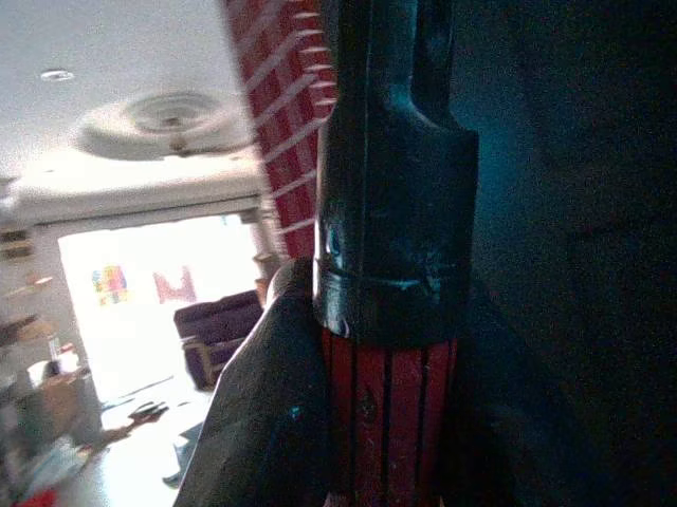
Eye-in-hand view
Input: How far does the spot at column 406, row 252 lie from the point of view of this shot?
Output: Approximately 56 millimeters.
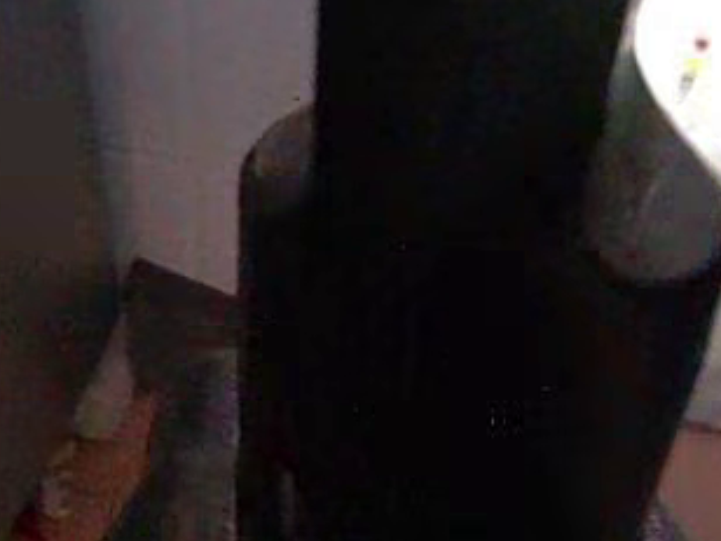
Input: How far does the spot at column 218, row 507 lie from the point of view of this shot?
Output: Approximately 69 millimeters.
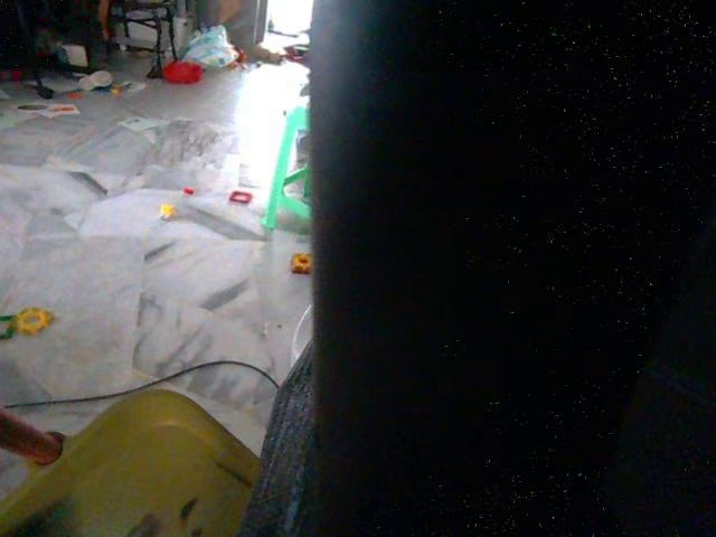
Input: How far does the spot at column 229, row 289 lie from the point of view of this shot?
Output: Approximately 1203 millimeters.
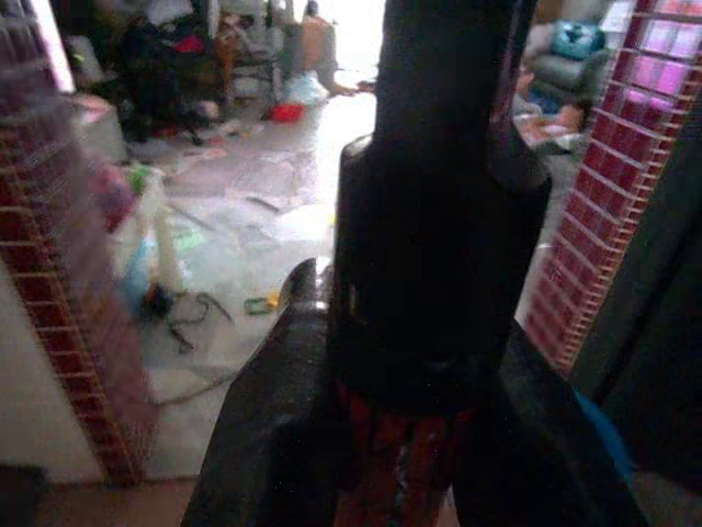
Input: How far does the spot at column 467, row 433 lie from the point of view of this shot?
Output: Approximately 63 millimeters.
